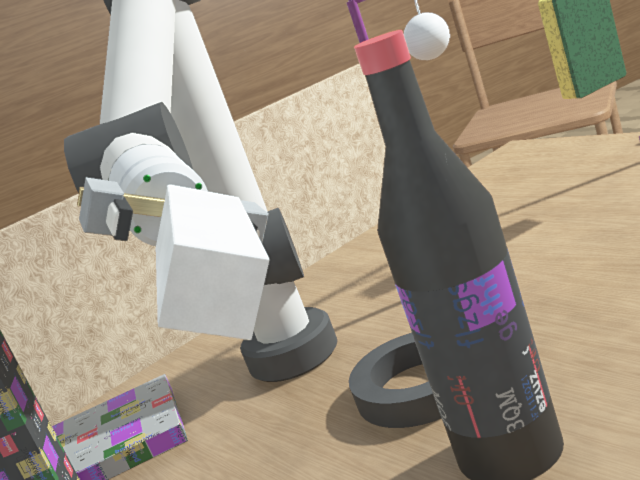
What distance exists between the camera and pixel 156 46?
0.663 metres

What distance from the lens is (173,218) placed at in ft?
1.290

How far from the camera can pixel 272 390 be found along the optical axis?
764 mm

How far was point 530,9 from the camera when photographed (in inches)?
94.24

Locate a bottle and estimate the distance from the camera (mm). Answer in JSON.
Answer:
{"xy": [457, 284], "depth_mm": 474}

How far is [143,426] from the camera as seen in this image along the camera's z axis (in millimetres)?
741

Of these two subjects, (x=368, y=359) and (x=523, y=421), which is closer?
(x=523, y=421)

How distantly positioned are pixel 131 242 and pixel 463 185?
785 mm

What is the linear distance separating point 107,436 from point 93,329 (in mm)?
413

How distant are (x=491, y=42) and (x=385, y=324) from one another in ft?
6.142

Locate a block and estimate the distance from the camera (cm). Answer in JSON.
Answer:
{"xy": [208, 265], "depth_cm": 35.7}

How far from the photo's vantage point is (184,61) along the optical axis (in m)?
0.721

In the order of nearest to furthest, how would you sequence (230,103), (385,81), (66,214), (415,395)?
(385,81) < (415,395) < (66,214) < (230,103)

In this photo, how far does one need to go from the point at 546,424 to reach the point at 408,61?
254 mm

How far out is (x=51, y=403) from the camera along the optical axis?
1.105 m

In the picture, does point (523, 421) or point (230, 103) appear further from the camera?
point (230, 103)

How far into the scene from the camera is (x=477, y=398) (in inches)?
19.72

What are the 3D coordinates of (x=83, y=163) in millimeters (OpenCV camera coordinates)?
(-180, -58, 595)

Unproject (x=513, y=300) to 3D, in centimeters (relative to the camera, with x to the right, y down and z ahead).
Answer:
(12.2, 3.8, 49.3)
